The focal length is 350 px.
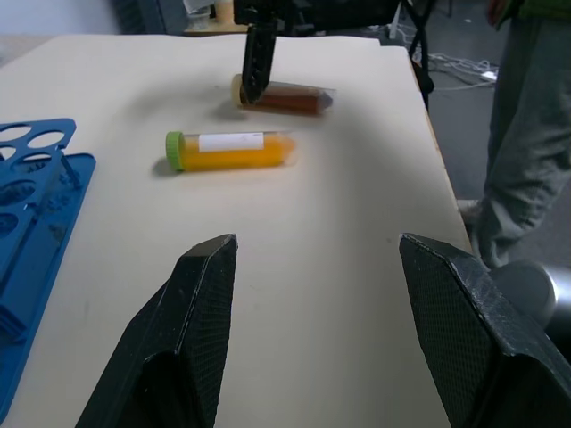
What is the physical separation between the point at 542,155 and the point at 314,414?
97.2 cm

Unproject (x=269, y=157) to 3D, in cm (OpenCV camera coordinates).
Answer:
(-1.4, -5.2, 30.9)

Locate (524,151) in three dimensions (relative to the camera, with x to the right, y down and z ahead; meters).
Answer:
(0.603, -0.166, 0.871)

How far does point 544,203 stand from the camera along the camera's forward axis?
901 millimetres

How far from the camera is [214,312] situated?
0.08m

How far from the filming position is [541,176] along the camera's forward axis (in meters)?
0.88

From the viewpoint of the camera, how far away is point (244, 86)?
0.35 meters

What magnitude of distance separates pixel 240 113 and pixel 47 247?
23.2 centimetres

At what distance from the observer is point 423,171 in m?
0.30

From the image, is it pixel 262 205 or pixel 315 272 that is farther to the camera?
pixel 262 205

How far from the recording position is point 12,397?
17.5 cm

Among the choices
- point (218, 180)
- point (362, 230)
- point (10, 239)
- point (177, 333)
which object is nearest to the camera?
point (177, 333)

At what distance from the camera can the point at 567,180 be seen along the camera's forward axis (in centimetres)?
88.5

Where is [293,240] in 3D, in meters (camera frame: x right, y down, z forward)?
(0.006, 0.017, 0.247)

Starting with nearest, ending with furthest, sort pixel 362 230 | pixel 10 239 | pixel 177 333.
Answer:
pixel 177 333 < pixel 10 239 < pixel 362 230

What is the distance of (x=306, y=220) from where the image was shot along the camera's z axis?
0.857 ft

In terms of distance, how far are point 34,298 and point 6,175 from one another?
9.8 cm

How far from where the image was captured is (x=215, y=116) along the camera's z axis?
384 mm

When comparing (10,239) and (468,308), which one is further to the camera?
(10,239)

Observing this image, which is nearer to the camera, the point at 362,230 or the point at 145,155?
the point at 362,230

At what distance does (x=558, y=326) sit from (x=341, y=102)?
1.014 feet

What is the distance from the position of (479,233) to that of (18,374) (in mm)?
1035

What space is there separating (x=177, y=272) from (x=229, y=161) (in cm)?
24.3
